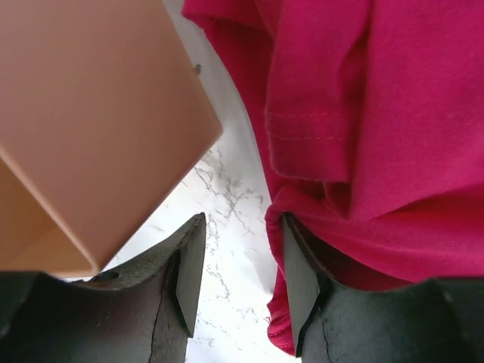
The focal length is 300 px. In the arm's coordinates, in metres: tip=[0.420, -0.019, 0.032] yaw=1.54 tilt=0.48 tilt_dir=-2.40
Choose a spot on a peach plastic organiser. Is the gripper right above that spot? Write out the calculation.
Peach plastic organiser: at (108, 117)
Where the gripper would land: (254, 200)
Offset right in the picture ≈ -0.024 m
Offset up in the picture ≈ 0.065 m
Picture right, in the arm's axes = (cos(yaw), sin(yaw)) = (cos(1.54), sin(1.54)) = (0.031, 1.000)
Picture up, in the arm's axes = (-sin(yaw), cos(yaw)) = (-1.000, 0.031)
Move = offset right × picture right + offset up × picture up = -0.024 × (0.031, 1.000) + 0.065 × (-1.000, 0.031) = (-0.066, -0.022) m
Target = tip + move = (0.420, -0.019) + (-0.066, -0.022) = (0.354, -0.041) m
Distance to move = √((-0.066)² + (-0.022)²) = 0.070 m
Lined up (within 0.02 m)? 0.070 ≥ 0.02, so no
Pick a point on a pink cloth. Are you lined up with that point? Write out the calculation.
Pink cloth: at (361, 91)
Where the gripper would land: (254, 200)
Offset right in the picture ≈ 0.044 m
Offset up in the picture ≈ 0.069 m
Picture right, in the arm's axes = (cos(yaw), sin(yaw)) = (cos(1.54), sin(1.54)) = (0.031, 1.000)
Picture up, in the arm's axes = (-sin(yaw), cos(yaw)) = (-1.000, 0.031)
Move = offset right × picture right + offset up × picture up = 0.044 × (0.031, 1.000) + 0.069 × (-1.000, 0.031) = (-0.068, 0.046) m
Target = tip + move = (0.420, -0.019) + (-0.068, 0.046) = (0.352, 0.027) m
Distance to move = √((-0.068)² + 0.046²) = 0.082 m
Lined up (within 0.02 m)? 0.082 ≥ 0.02, so no
